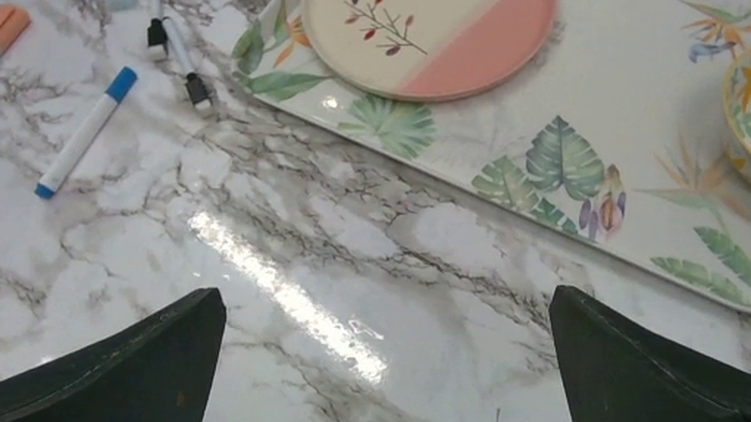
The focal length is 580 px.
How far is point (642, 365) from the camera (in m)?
0.091
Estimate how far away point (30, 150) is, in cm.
43.9
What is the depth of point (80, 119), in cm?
45.0
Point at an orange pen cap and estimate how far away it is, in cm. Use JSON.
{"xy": [11, 19], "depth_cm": 48.0}
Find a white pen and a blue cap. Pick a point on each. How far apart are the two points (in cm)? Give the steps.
White pen: pixel (91, 125), depth ≈ 44.5 cm
Blue cap: pixel (125, 78), depth ≈ 45.8 cm
Difference across the image ≈ 4.5 cm
Depth difference = 45.8 - 44.5 = 1.3 cm
Straight-line distance = √(difference across the image² + depth difference²) = √(4.5² + 1.3²) = 4.7 cm
